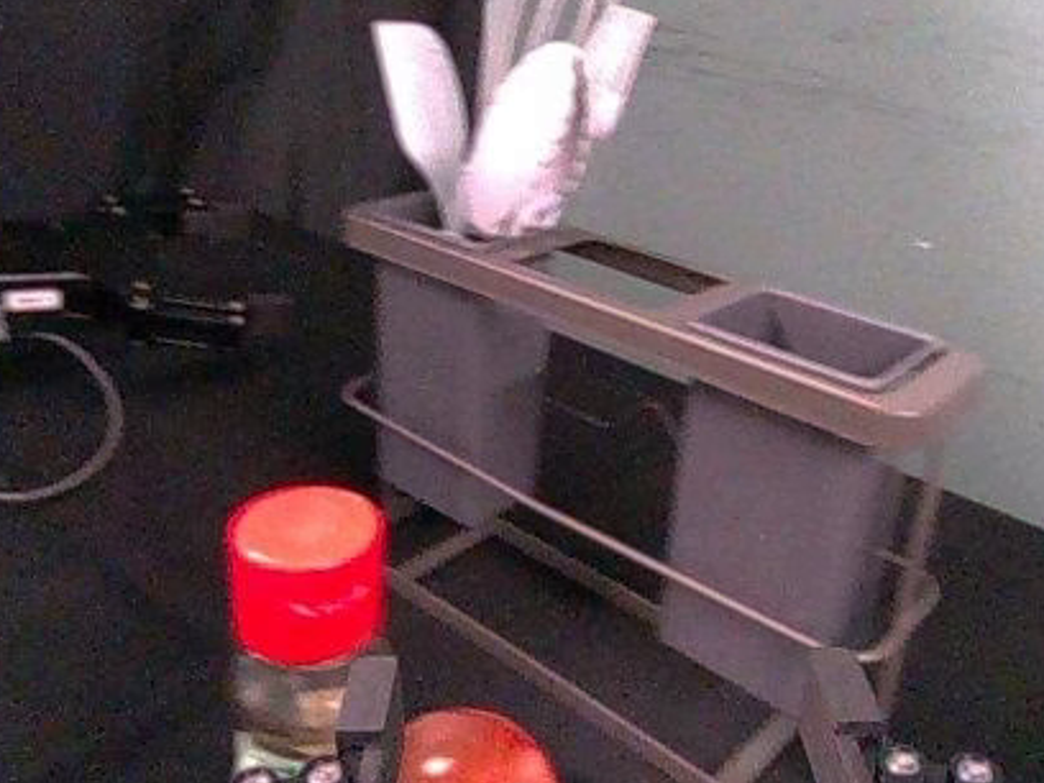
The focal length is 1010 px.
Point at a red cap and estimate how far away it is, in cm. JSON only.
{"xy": [305, 543], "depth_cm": 19.7}
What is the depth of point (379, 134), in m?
1.042
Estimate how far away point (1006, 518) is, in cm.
52.5
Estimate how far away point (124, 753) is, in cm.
34.9
